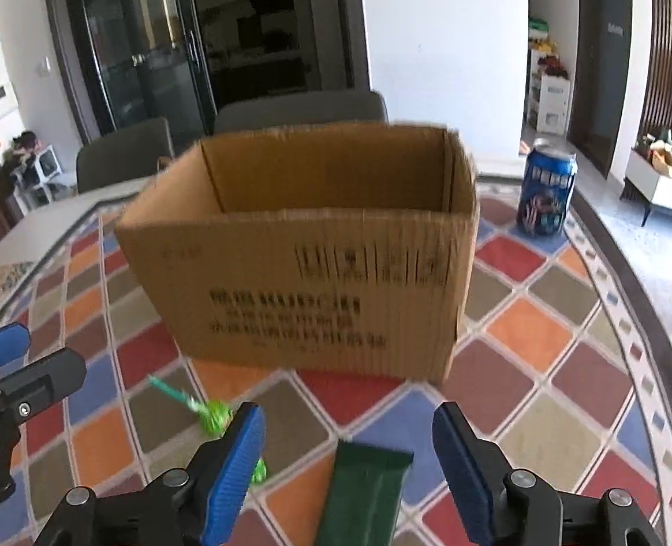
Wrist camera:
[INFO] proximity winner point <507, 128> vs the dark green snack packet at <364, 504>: The dark green snack packet at <364, 504>
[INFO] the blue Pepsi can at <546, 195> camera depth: 34.3cm
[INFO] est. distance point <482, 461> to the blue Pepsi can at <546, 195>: 36.0cm
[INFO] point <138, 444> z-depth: 23.7cm
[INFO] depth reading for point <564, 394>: 22.8cm
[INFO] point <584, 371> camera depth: 23.8cm
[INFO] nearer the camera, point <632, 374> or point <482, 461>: Point <482, 461>
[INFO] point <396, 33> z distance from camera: 105.4cm
